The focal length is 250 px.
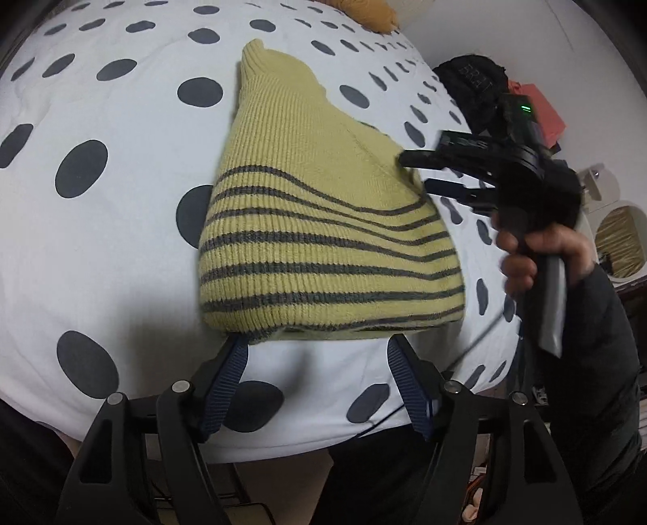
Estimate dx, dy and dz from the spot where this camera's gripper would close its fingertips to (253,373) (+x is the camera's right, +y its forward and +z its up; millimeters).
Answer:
(-50, 44, -43)

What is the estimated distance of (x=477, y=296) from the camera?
1.216 feet

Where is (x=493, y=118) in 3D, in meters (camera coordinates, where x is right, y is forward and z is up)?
(1.244, 1.188, 1.086)

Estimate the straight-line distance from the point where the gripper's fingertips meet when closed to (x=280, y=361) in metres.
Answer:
0.072

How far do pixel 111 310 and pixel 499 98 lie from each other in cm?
194.0

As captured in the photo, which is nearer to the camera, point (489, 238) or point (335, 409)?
point (335, 409)

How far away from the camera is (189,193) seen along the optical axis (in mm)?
175

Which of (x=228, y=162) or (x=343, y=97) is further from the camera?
(x=343, y=97)

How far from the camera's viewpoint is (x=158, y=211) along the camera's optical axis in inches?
6.23

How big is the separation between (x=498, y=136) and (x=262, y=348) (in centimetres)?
196.6

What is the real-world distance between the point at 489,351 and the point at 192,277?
1.695ft

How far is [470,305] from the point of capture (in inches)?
13.74

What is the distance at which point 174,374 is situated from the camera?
14.1cm

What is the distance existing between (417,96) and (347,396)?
0.720 metres

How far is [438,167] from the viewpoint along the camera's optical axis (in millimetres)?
229

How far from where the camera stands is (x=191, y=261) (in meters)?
0.165

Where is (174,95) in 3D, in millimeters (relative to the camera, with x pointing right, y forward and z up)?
(-154, 184, 189)

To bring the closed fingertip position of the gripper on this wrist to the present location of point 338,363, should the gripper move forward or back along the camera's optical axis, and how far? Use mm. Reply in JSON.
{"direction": "forward", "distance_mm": 81}

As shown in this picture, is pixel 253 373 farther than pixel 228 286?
Yes

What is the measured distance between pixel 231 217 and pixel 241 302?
0.050 metres

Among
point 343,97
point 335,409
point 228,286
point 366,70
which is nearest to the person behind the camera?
point 228,286

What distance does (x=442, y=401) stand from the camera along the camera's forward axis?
0.070 metres

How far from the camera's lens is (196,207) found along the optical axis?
0.176 metres

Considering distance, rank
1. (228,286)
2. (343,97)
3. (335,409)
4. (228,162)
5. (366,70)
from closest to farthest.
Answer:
(228,286) < (228,162) < (335,409) < (343,97) < (366,70)

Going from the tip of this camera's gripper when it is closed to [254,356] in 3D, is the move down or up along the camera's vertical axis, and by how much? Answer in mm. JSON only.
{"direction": "down", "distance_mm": 30}

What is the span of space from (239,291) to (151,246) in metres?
0.088

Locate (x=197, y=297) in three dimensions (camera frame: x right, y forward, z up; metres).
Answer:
(-0.086, 0.162, -0.018)
